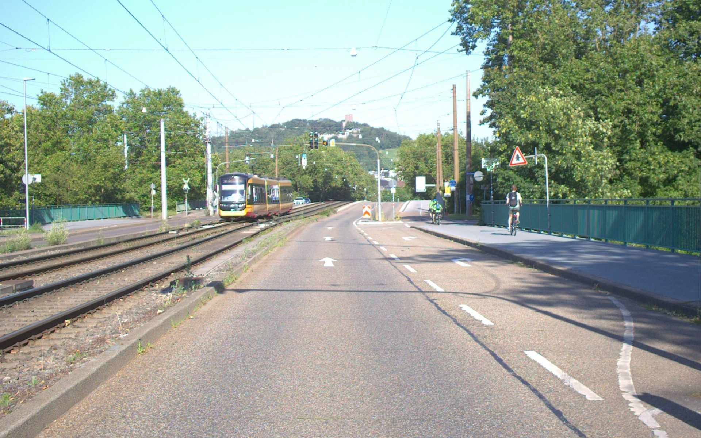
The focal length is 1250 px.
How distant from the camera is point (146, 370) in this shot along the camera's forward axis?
11224mm

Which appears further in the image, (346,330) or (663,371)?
(346,330)

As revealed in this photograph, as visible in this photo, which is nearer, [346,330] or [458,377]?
[458,377]

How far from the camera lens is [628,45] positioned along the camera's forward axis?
222 ft

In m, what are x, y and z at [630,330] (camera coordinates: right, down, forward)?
(3.43, 1.40, 15.18)

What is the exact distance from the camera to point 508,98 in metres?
68.3

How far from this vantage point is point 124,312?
17.7 metres

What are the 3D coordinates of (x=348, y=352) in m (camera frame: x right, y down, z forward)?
(0.01, 1.39, 12.72)

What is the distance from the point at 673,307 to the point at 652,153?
165 feet

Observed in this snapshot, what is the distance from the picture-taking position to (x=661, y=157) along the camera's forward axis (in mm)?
66237

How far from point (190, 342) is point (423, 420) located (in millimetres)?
5152

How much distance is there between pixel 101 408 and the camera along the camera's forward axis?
30.4ft

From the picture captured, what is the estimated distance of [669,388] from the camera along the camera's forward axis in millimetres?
10524

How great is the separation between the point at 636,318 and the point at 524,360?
202 inches

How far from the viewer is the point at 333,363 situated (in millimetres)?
11786

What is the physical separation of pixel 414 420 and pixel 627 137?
60.2 metres

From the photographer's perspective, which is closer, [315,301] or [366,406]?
[366,406]

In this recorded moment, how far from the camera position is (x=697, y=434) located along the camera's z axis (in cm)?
834

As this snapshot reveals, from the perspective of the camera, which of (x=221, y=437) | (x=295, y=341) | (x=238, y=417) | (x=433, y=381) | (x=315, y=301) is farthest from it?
(x=315, y=301)

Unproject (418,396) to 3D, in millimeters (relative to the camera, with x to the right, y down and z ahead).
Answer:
(553, 1425, 9885)

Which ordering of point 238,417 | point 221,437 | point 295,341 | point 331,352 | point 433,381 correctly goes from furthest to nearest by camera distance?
point 295,341
point 331,352
point 433,381
point 238,417
point 221,437

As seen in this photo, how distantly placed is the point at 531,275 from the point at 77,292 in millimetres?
9695

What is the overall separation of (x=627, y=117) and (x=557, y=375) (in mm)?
57028
